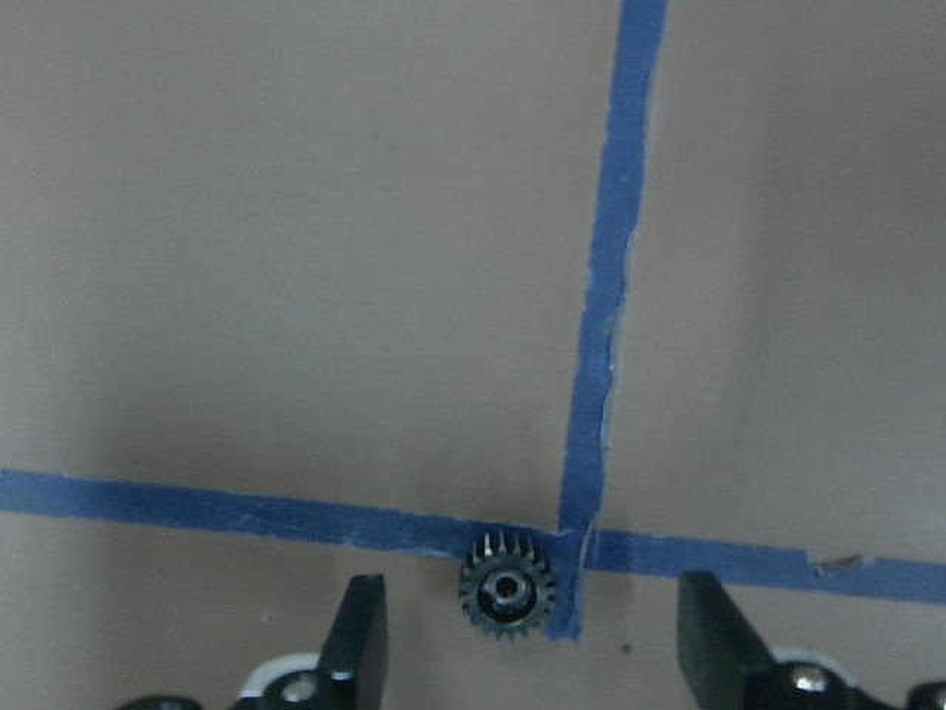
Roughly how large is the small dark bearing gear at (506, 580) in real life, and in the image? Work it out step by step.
Real size ≈ 2.2 cm
Edges: (506, 533), (506, 635)
Size in the image = 635 − 533 = 102 px
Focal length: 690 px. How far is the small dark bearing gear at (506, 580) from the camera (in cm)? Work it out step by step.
Distance from the camera = focal length × real size ÷ size in the image = 690 × 2.2 ÷ 102 = 14.9 cm
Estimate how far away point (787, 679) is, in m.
0.104
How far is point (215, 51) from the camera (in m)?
0.147
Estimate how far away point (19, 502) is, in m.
0.162
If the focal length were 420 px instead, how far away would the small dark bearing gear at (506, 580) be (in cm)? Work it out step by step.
Distance from the camera = focal length × real size ÷ size in the image = 420 × 2.2 ÷ 102 = 9.1 cm
